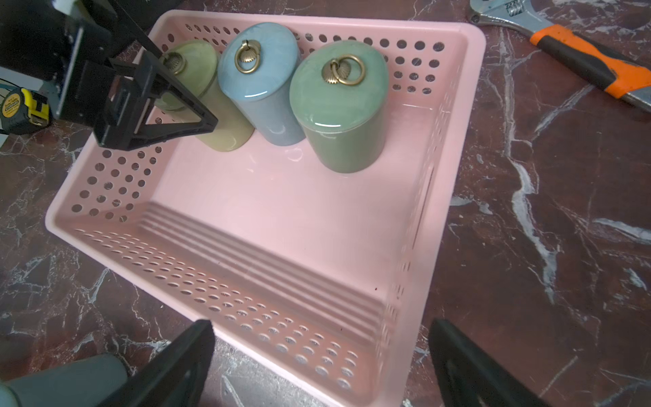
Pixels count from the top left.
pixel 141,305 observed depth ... 26.8 centimeters
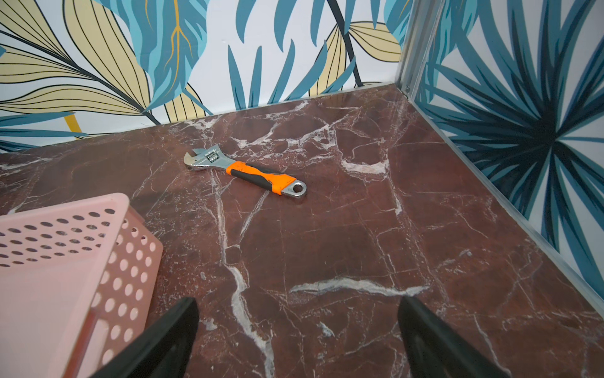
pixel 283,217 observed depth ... 26.2 centimeters
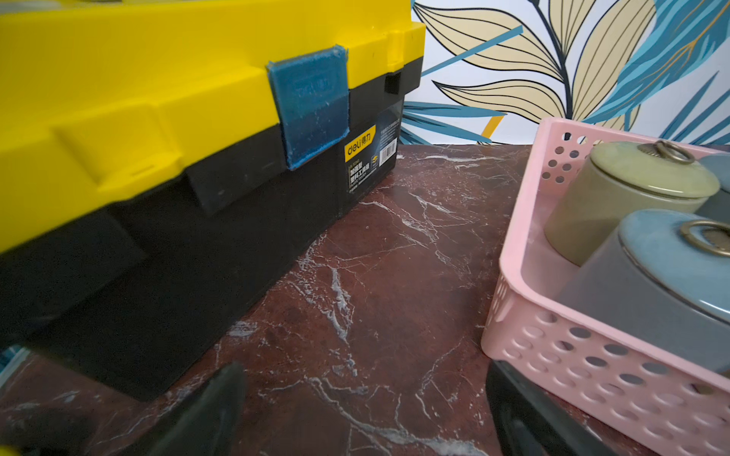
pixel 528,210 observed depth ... 17.2 centimeters
